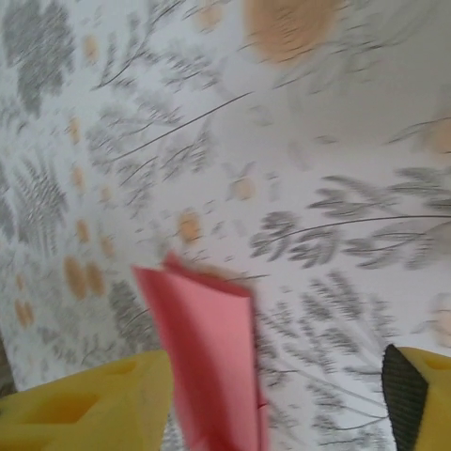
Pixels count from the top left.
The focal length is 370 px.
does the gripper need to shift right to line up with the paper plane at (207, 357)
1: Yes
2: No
2
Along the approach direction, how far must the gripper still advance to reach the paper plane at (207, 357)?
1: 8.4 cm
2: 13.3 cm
1
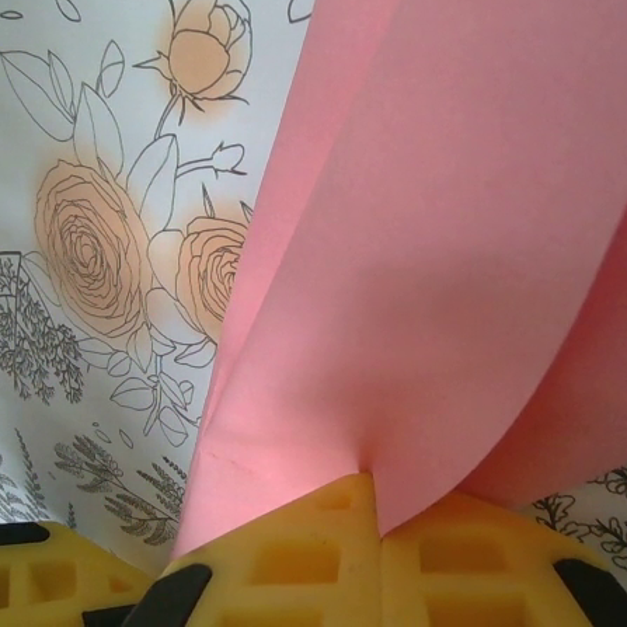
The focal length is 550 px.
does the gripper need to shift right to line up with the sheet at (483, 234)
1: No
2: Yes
2
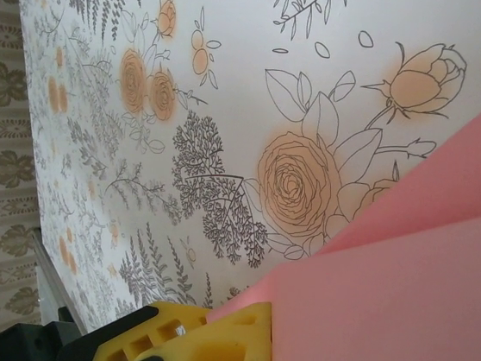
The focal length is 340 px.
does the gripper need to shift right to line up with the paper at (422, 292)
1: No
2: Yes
2
